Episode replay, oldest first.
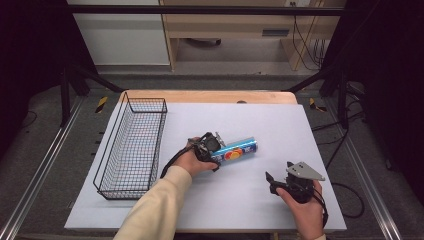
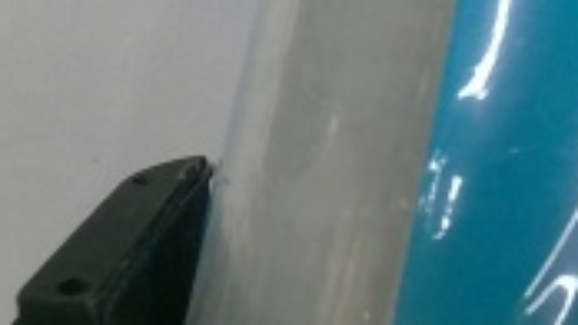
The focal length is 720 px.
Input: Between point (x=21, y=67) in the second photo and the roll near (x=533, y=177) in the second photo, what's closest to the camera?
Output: roll near (x=533, y=177) in the second photo
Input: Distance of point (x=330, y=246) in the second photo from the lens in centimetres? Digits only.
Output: 5.8
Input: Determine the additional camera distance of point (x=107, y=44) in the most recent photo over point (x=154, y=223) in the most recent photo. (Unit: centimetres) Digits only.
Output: 5.0
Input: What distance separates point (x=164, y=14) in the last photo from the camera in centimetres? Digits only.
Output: 12.8
